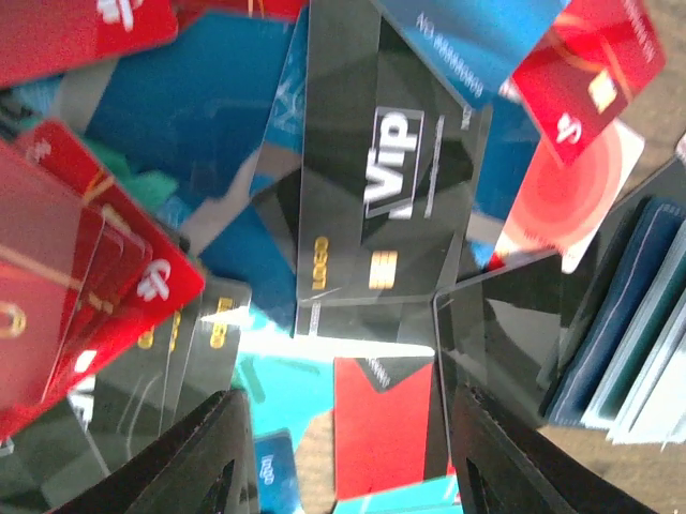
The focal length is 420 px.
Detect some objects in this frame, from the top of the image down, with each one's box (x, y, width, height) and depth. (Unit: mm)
- black plastic card: [297, 0, 193, 303]; 124 mm
- red plastic card: [0, 0, 178, 88]; 92 mm
- red plastic card: [512, 0, 154, 165]; 137 mm
- blue plastic card: [379, 0, 190, 108]; 118 mm
- white card with red circle: [494, 120, 151, 153]; 151 mm
- stack of cards: [0, 121, 204, 316]; 102 mm
- red plastic card: [0, 121, 204, 318]; 111 mm
- red plastic card: [0, 142, 104, 265]; 98 mm
- black plastic card: [434, 254, 128, 172]; 158 mm
- black plastic card: [175, 277, 76, 143]; 123 mm
- black plastic card: [161, 296, 42, 136]; 119 mm
- black plastic card: [296, 302, 139, 46]; 142 mm
- black plastic card: [88, 318, 86, 152]; 122 mm
- red plastic card: [333, 357, 101, 143]; 155 mm
- black plastic card: [0, 399, 108, 115]; 122 mm
- blue plastic card: [255, 430, 47, 84]; 152 mm

